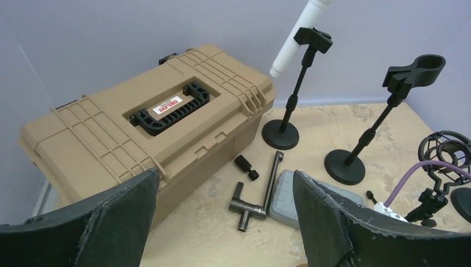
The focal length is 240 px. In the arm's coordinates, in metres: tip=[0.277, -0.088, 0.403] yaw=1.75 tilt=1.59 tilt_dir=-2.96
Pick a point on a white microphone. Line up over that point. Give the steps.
White microphone: pixel (281, 62)
Where the gripper would land: (217, 260)
Error right in the image ≈ 0.113 m
Error up in the image ≈ 0.385 m
Image right, in the arm's axes = (cos(yaw), sin(yaw)) = (cos(1.75), sin(1.75)) = (-0.178, 0.984)
Image up, in the arm's axes = (-sin(yaw), cos(yaw)) = (-0.984, -0.178)
Move = error right × image right + error up × image up = 0.113 × (-0.178, 0.984) + 0.385 × (-0.984, -0.178) = (-0.399, 0.043) m
Target = tip + move = (0.277, -0.088) + (-0.399, 0.043) = (-0.122, -0.045) m
Distance to move = √((-0.399)² + 0.043²) = 0.401 m
Lined up already (within 0.02 m)? 0.401 ≥ 0.02, so no
